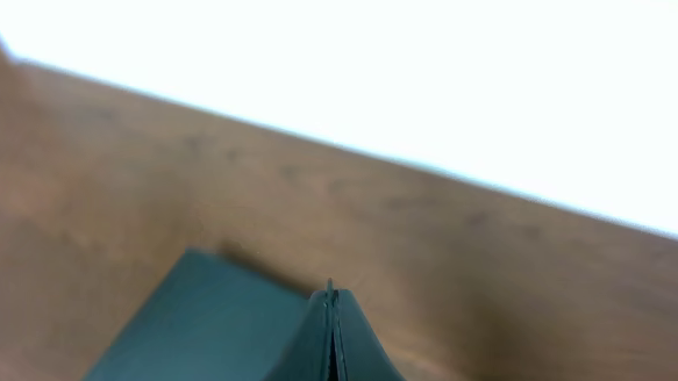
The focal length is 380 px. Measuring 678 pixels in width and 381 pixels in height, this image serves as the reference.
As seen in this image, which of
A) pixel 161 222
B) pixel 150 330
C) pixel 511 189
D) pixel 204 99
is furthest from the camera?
pixel 204 99

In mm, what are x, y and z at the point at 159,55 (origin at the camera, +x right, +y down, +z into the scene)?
(-348, -264, 716)

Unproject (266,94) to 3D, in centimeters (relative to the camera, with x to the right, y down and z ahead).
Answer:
(-13.5, -18.0, 70.1)

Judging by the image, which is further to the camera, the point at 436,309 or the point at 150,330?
the point at 436,309

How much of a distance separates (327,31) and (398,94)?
149 millimetres

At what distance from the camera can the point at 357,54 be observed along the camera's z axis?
58.4cm

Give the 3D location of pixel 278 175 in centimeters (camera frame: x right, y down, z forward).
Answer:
(-10.8, -2.7, 67.3)

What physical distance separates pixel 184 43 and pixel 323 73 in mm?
273

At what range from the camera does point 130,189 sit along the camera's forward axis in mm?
633

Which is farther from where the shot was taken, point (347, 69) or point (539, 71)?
point (347, 69)

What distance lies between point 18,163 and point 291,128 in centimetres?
49.3

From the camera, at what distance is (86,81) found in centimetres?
81.3

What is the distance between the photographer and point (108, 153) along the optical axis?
0.680 metres

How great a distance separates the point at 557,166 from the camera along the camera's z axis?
614 millimetres

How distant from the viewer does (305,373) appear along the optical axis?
0.063 metres

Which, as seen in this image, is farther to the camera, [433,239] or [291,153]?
[291,153]

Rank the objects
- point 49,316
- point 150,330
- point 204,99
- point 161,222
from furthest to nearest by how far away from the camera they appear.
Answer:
point 204,99, point 161,222, point 49,316, point 150,330

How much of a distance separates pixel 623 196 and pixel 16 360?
2.932 feet

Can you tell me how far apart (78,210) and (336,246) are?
42.2 cm

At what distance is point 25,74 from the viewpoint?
819 millimetres

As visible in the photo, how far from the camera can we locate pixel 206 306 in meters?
0.427

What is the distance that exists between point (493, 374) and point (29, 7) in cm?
105.5

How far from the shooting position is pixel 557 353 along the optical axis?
506 mm
